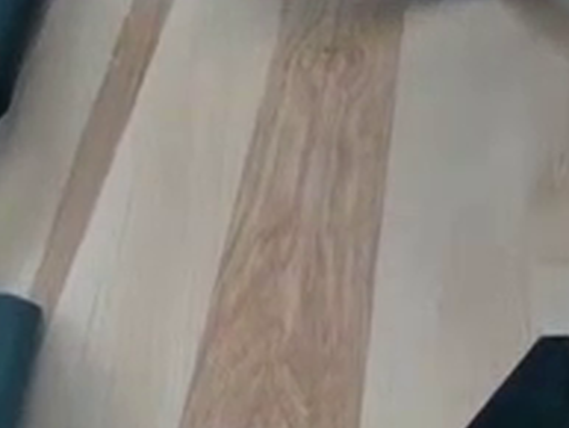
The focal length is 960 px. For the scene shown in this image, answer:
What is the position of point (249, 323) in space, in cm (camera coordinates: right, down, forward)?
(-0.8, 3.0, 27.2)

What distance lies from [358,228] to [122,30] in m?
0.140

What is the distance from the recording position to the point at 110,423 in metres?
0.258

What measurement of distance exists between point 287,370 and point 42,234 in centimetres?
9.5

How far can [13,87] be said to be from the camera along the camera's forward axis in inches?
13.20

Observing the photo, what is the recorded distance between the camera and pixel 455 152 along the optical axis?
30.4 centimetres

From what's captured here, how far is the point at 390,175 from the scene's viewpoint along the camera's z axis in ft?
0.990

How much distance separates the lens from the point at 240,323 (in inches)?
10.73

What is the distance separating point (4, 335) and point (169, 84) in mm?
116

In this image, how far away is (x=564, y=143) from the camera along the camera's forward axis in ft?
0.981

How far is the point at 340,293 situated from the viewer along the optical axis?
27.3 cm

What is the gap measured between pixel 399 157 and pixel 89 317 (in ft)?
0.338

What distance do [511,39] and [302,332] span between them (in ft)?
0.467

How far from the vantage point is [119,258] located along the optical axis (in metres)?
0.297

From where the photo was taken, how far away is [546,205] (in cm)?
28.2

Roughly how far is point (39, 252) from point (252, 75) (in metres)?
0.095

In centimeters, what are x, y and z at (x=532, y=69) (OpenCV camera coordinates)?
(8.6, -5.1, 32.6)

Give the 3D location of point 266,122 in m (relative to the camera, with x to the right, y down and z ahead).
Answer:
(-0.004, -0.030, 0.329)
